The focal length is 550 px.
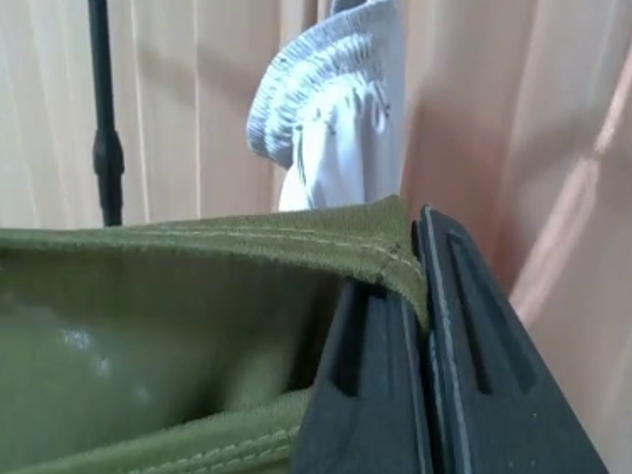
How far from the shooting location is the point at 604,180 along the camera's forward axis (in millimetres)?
471

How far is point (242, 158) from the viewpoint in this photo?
2.299ft

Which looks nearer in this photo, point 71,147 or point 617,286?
point 617,286

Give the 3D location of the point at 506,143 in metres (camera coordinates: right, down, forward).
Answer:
(0.186, -0.090, 0.513)

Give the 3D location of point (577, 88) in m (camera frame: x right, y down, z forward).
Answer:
(0.231, -0.132, 0.460)

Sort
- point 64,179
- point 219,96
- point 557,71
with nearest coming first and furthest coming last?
point 557,71, point 219,96, point 64,179

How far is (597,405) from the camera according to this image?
54.6cm

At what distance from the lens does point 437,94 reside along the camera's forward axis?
53.1 centimetres

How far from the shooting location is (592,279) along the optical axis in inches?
19.97

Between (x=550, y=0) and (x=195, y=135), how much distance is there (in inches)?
17.73

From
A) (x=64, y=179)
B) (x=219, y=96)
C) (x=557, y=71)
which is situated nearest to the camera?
(x=557, y=71)

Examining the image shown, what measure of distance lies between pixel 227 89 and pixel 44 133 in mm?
411

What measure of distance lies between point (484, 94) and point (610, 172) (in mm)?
136

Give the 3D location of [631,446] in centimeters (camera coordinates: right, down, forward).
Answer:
(33.5, 22.2, 53.6)

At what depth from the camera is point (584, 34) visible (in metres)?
0.443

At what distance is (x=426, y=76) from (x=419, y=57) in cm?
2.0

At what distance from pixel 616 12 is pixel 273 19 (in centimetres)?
34.2

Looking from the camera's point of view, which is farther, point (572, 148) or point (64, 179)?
point (64, 179)

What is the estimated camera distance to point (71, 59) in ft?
2.641

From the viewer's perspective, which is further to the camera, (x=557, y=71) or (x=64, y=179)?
(x=64, y=179)

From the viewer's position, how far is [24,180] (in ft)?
3.296

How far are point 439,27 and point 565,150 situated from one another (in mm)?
165

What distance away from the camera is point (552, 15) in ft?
1.488
